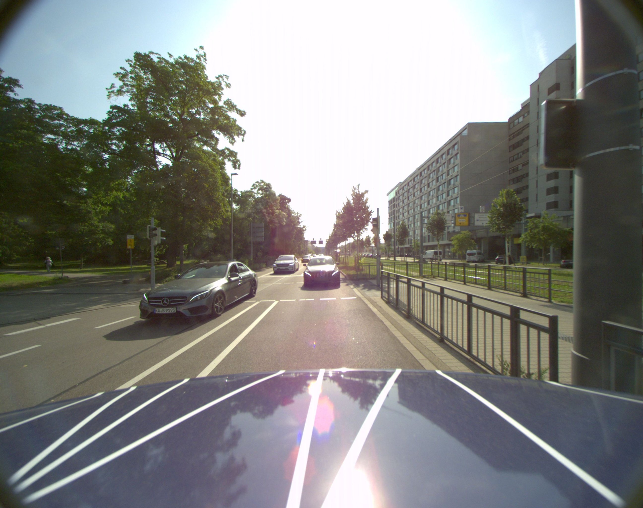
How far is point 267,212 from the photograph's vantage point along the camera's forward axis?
1156 inches

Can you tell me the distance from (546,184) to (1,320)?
1258cm

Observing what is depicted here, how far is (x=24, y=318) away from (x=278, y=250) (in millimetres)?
40268

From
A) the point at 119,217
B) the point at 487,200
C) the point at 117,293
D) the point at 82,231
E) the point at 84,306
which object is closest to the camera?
the point at 84,306

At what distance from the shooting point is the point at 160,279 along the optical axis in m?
14.3

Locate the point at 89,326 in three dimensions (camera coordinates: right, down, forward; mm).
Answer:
(-6150, 1840, 5946)

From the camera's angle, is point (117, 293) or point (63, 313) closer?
point (63, 313)

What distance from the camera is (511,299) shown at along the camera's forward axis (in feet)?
24.2

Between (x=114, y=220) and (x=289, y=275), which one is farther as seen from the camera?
(x=114, y=220)

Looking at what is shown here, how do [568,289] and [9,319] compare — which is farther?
[568,289]

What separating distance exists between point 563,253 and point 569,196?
1206 centimetres

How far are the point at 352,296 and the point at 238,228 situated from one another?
714 inches

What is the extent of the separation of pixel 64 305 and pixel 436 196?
76.8 m

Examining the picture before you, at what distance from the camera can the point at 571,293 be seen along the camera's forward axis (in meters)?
8.36

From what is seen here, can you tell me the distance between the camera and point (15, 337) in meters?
5.27

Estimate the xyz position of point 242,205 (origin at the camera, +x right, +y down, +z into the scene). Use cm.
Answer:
(-909, -586, 2575)

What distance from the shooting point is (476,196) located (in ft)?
185

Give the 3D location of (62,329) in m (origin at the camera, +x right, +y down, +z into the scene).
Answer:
(-6.63, 1.86, 5.74)

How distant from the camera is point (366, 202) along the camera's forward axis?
18.6 m

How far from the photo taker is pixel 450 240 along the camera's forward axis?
184 ft

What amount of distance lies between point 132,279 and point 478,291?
21785 mm

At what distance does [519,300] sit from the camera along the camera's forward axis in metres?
7.10

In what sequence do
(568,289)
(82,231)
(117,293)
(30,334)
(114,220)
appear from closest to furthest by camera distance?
(30,334)
(568,289)
(117,293)
(82,231)
(114,220)
